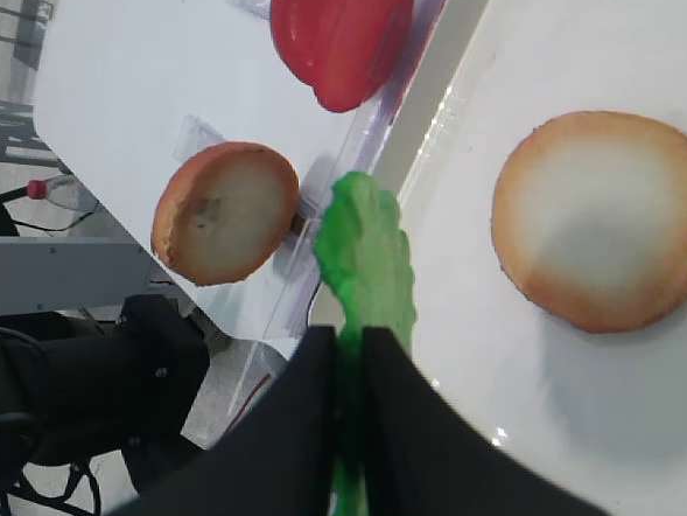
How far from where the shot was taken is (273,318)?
40.6 cm

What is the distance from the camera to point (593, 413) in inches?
10.55

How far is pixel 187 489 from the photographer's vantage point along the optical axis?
0.06m

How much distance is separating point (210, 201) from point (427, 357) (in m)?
0.15

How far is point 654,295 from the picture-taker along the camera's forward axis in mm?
237

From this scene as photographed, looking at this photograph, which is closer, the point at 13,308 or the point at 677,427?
the point at 677,427

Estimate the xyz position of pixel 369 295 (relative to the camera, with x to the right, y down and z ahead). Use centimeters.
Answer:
(0.6, 0.9, 13.2)

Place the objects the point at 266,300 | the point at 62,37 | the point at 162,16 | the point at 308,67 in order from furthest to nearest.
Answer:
the point at 62,37
the point at 162,16
the point at 266,300
the point at 308,67

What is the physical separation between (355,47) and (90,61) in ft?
1.29

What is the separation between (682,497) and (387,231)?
0.20 m

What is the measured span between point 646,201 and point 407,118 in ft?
0.44

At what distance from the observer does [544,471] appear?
0.28 m

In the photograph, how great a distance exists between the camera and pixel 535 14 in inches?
11.48

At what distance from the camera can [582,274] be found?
0.840 ft

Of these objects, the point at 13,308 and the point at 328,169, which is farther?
the point at 13,308

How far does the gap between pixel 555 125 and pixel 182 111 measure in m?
0.32

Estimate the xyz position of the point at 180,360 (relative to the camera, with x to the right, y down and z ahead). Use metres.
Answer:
(-0.132, 0.082, 0.464)

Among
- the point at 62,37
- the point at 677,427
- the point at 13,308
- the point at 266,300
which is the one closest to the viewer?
the point at 677,427

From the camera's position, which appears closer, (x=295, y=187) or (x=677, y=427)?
(x=677, y=427)

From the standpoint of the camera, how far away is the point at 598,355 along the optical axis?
0.872 ft

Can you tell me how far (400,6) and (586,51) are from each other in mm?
100

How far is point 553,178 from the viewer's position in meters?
0.27

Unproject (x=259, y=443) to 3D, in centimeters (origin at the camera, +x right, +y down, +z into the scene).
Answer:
(-1.1, 2.4, 7.5)
